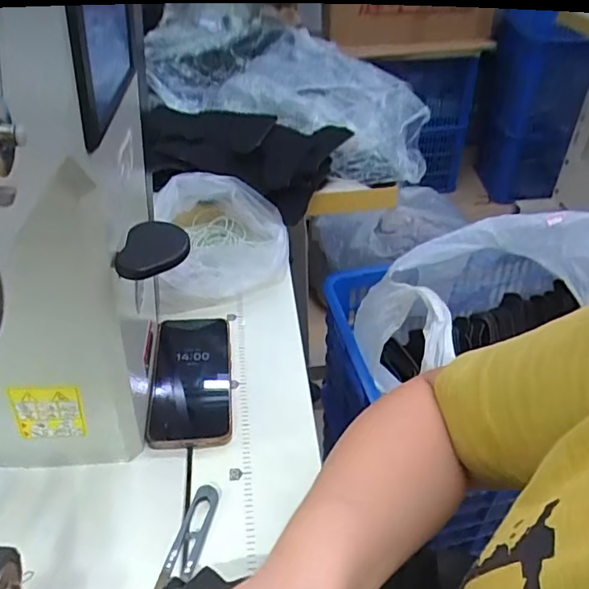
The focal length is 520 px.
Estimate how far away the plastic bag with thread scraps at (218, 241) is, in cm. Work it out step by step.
Opposite edges: (155, 219), (281, 219)
Actual size ≈ 15.7 cm
Size in pixels = 281 − 155 = 126 px
Depth = focal length × actual size / size in pixels = 520 × 15.7 / 126 = 64.8 cm
